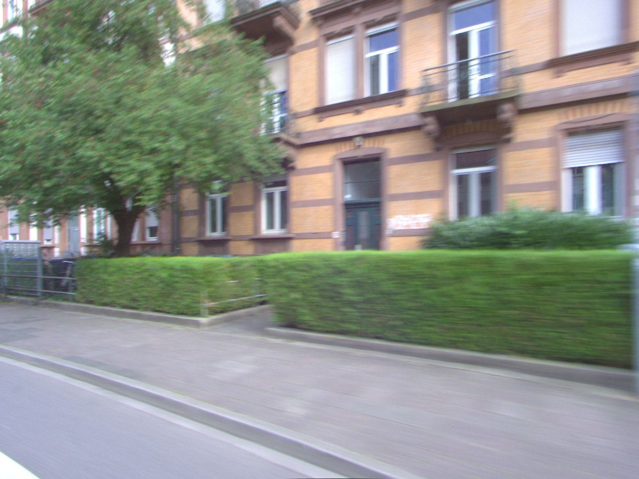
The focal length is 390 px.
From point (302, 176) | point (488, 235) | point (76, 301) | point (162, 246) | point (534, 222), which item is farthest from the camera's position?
point (162, 246)

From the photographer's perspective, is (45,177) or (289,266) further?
(45,177)

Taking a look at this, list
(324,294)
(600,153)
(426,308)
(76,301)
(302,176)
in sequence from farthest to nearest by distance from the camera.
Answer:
(302,176)
(76,301)
(600,153)
(324,294)
(426,308)

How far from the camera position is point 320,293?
5635 millimetres

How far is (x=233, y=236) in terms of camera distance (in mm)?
13570

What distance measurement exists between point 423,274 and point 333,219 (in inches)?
278

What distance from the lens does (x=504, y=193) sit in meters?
9.36

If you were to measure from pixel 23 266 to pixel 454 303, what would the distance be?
490 inches

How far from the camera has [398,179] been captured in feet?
35.3

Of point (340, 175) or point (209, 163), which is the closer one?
point (209, 163)

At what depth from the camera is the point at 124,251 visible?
10.8m

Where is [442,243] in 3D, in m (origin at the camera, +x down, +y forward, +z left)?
(0.09, 8.88, -2.82)

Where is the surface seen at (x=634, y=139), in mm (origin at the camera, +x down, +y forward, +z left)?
(-2052, 8147, -6683)

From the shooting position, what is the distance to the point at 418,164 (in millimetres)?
10457

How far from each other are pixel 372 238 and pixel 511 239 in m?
4.37

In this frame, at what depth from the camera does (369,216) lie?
11390 mm

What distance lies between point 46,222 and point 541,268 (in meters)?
9.71

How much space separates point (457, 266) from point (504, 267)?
1.68 ft

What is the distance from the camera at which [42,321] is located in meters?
8.13

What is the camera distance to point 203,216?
14.4 meters

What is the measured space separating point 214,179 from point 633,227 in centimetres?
858

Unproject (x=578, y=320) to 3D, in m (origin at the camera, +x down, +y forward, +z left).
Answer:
(0.80, 3.90, -2.64)

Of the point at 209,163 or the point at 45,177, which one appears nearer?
the point at 209,163
